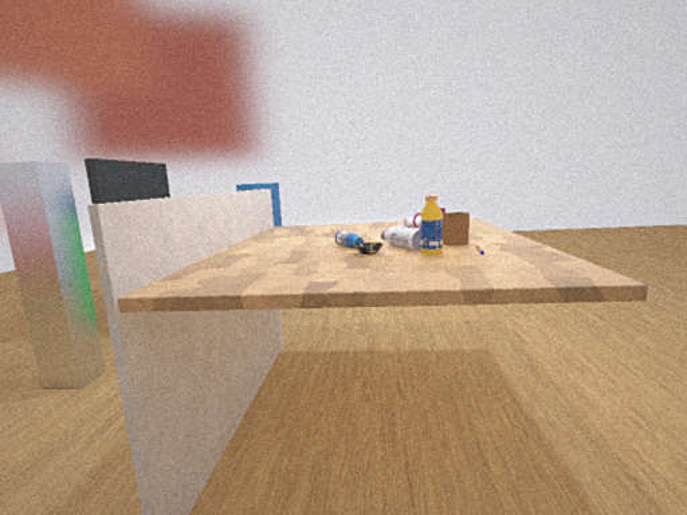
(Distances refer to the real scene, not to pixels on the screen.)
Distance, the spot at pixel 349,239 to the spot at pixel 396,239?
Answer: 0.140m
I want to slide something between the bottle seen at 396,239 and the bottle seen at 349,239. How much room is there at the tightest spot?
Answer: 0.066m
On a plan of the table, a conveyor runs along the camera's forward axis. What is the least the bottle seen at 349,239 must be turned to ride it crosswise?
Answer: 63 degrees
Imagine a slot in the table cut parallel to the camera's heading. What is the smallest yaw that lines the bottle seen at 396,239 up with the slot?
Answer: 33 degrees
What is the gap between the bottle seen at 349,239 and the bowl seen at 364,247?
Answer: 0.016m
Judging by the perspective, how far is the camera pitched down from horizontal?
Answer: 11 degrees
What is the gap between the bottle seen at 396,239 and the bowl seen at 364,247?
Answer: 0.043m
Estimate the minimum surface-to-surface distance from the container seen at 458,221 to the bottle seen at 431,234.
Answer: 0.091m
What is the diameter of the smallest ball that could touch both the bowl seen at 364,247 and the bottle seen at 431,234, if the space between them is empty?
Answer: 0.103m
